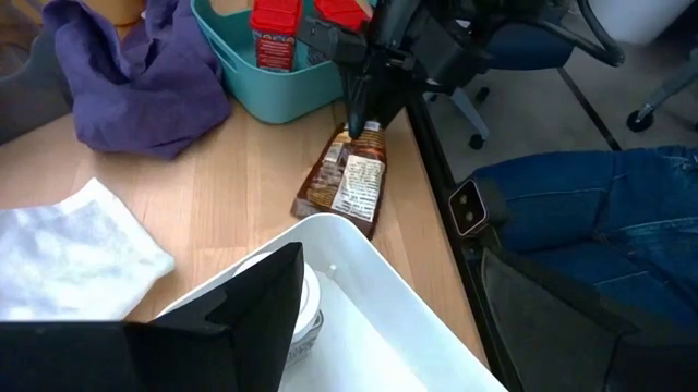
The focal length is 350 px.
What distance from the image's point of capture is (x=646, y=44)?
8.495 feet

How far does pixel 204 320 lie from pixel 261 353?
0.018 m

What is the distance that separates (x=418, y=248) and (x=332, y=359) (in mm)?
131

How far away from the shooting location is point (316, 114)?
16.05 inches

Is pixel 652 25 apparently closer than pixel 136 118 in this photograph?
No

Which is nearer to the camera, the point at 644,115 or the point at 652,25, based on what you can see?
the point at 644,115

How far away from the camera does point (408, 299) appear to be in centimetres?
22.7

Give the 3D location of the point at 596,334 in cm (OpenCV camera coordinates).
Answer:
(4.2, 2.4, 6.1)

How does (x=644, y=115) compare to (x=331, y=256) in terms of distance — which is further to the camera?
(x=644, y=115)

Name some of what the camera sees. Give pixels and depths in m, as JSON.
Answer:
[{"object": "white tray", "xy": [371, 284], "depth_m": 0.257}, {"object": "packet", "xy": [349, 179], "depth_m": 0.354}]

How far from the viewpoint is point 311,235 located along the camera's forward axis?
24.8cm

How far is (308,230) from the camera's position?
0.796ft

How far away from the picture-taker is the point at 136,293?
0.240 metres

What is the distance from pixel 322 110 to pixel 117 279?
26.7cm

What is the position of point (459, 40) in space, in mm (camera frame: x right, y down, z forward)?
(83, -123, 271)

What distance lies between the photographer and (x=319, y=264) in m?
0.284

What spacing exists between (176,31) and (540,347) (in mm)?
397

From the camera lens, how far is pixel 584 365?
0.210 ft
